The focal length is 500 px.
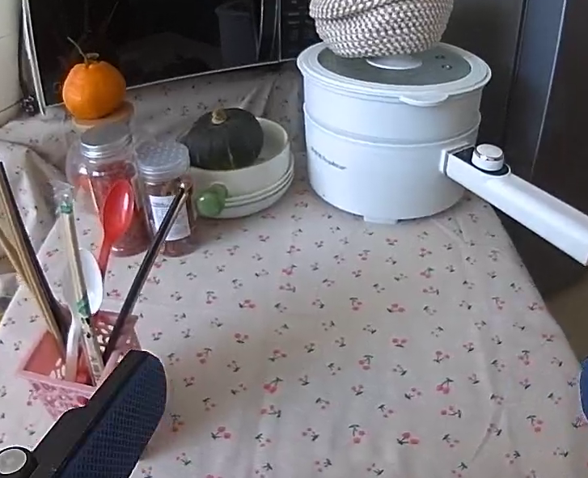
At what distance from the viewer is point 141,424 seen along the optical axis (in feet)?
0.33

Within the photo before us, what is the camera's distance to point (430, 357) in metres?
0.44

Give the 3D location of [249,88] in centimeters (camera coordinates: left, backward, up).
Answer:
(7.8, -80.1, 24.7)

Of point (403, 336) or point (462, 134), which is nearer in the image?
point (403, 336)

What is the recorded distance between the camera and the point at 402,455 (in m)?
0.36

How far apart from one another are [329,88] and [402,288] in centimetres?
23.0

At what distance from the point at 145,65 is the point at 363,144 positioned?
1.184 feet

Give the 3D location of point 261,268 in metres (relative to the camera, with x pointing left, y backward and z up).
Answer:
(0.036, -0.553, -0.033)

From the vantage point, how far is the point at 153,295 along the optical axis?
523 mm

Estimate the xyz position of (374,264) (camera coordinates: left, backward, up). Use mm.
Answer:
(-89, -552, -28)

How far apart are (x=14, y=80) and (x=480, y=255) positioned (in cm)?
74.3

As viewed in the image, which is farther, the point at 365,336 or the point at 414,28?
the point at 414,28

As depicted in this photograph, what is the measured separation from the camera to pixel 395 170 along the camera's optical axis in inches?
21.68

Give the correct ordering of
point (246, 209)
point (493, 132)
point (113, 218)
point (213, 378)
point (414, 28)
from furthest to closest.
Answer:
1. point (493, 132)
2. point (246, 209)
3. point (414, 28)
4. point (213, 378)
5. point (113, 218)

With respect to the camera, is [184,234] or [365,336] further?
[184,234]

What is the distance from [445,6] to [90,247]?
51.9 centimetres

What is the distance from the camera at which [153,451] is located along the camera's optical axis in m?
0.37

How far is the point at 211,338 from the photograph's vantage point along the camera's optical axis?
47.4cm

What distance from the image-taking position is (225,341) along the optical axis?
472mm

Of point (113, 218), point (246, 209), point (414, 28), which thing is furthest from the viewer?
point (246, 209)

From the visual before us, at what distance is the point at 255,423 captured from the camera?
15.60 inches

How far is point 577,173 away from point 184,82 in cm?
65.0

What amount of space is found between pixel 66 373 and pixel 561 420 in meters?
0.40
